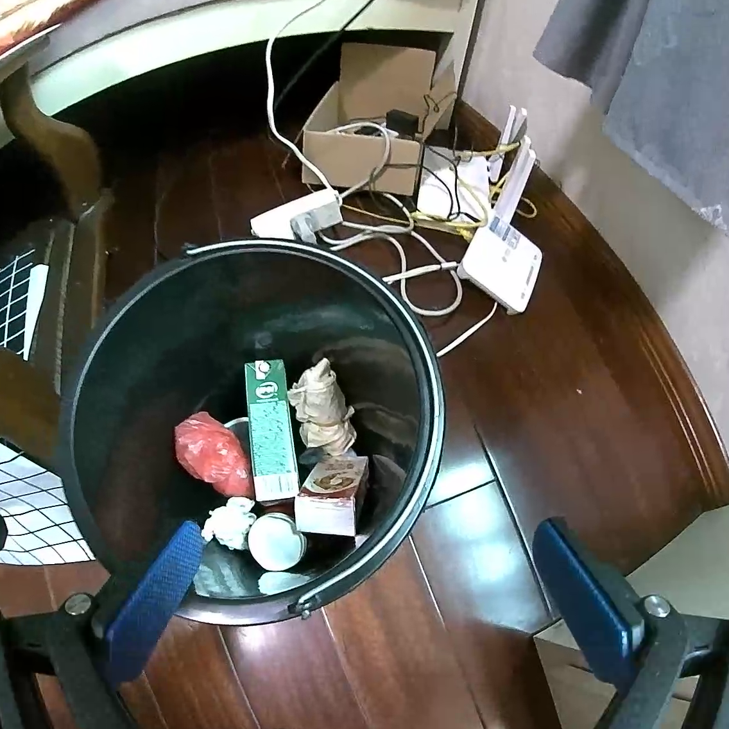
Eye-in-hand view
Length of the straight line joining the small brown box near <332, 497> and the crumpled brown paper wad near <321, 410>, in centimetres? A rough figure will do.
Approx. 8 centimetres.
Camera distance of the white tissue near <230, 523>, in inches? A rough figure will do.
Approx. 13 inches.
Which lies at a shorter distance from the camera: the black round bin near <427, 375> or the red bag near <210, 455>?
The black round bin.
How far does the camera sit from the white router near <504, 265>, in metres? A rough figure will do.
Approx. 0.52 metres.
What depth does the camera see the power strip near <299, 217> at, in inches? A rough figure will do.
Approx. 21 inches.
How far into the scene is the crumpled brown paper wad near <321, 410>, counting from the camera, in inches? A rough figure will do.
Approx. 14 inches.
